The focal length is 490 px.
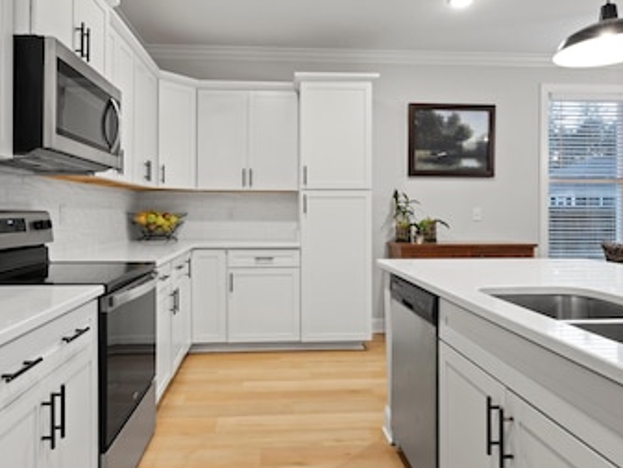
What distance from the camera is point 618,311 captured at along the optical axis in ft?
5.24

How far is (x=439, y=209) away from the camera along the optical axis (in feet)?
15.7

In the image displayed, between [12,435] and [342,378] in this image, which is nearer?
[12,435]

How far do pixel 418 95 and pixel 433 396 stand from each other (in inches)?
138

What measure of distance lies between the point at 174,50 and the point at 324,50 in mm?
1386

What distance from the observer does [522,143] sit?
4848 mm

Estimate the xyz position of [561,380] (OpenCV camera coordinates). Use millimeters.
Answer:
(521, 303, 1075)

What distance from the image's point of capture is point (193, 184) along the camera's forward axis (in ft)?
13.6

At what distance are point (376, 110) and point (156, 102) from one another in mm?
2045

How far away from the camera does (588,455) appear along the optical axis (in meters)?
0.99

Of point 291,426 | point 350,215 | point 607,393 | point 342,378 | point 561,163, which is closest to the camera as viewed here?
point 607,393

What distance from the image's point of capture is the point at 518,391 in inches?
49.5

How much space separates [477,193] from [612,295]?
11.1 feet

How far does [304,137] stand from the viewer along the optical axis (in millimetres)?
4052

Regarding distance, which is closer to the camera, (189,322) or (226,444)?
(226,444)

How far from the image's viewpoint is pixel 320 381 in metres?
3.39

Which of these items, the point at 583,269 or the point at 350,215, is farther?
the point at 350,215

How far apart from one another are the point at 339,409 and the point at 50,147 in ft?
6.91

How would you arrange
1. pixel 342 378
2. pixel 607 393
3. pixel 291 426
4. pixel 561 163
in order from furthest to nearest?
pixel 561 163 → pixel 342 378 → pixel 291 426 → pixel 607 393

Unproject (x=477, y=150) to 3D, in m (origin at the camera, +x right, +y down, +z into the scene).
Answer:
(1.60, -0.82, 4.79)

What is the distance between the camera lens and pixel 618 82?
16.1 feet

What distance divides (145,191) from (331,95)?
1881 millimetres

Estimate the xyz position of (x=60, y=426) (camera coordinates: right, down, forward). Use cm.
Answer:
(-72, 54, 140)
